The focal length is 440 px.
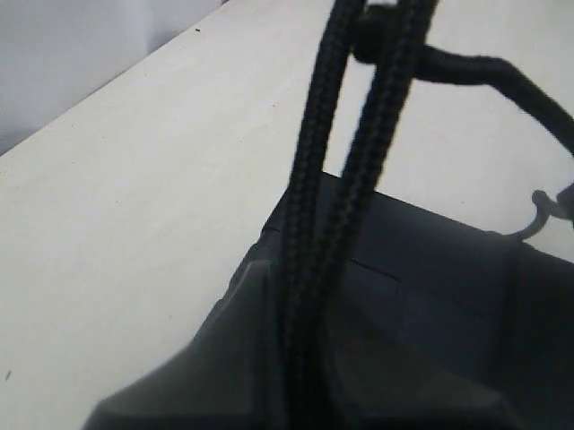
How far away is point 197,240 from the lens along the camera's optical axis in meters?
0.326

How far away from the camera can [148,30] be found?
1.669ft

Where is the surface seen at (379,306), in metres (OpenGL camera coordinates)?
(0.047, -0.056, -0.220)

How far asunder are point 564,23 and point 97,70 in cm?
64.9

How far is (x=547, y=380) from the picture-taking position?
0.655 feet

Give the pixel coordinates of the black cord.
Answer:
[356, 181]

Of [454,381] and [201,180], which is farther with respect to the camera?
[201,180]

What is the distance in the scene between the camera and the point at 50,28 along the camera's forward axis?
15.10 inches

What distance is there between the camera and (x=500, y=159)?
0.414 meters

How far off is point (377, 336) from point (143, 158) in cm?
34.3

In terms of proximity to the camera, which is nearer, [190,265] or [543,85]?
[190,265]

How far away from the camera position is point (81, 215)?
1.098 ft

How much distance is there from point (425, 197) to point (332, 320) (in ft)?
1.017

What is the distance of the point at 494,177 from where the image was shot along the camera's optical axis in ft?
1.296

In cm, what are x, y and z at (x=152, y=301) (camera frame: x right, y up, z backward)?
(-8.7, -6.9, -28.8)

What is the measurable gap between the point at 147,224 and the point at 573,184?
1.199ft

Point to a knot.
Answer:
[372, 37]

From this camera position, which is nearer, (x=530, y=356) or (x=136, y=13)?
(x=530, y=356)

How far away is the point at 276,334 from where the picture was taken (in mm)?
79
